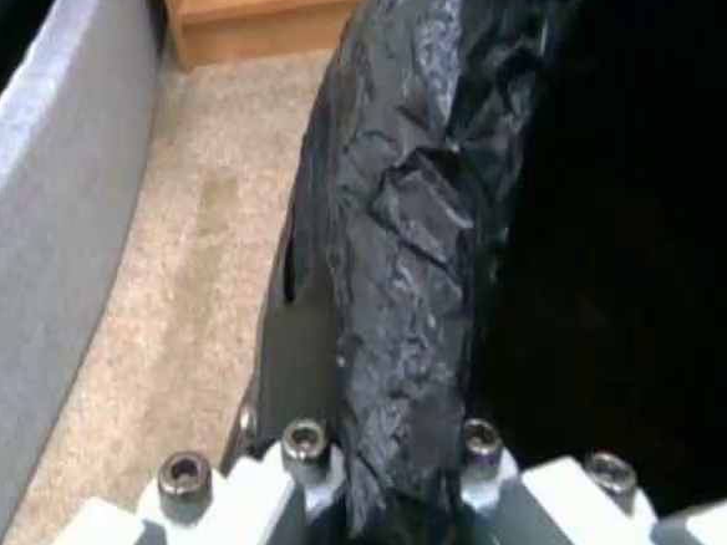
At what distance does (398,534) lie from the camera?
91 millimetres

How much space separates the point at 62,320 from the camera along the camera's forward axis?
21.61 inches

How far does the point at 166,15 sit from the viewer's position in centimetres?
90.2

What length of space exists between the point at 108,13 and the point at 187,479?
0.685 m

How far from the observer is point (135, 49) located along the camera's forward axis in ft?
2.482

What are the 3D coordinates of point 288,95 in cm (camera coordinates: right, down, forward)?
(-10.2, -17.9, 82.2)

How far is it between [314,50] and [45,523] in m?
0.589

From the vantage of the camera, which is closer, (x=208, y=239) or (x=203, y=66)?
(x=208, y=239)

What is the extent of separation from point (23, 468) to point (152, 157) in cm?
36.5

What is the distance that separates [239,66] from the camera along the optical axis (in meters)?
0.876

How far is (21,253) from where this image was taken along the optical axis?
19.31 inches

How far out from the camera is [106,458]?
0.521 meters

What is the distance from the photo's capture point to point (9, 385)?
48.0 cm

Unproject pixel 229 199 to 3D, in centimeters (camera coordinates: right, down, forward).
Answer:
(-15.9, -6.5, 71.2)

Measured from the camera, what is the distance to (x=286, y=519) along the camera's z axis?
86 mm

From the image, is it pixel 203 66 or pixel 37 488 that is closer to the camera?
pixel 37 488

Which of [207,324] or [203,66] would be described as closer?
[207,324]

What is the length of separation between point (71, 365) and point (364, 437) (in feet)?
1.806

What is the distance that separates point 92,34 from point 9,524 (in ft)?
1.249

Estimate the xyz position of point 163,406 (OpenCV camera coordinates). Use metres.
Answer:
(-0.186, 0.094, 0.549)

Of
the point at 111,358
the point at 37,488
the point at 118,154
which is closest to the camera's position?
the point at 37,488

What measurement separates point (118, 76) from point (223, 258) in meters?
0.210

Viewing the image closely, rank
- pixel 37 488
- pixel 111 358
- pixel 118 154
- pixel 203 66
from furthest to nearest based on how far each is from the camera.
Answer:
pixel 203 66 → pixel 118 154 → pixel 111 358 → pixel 37 488
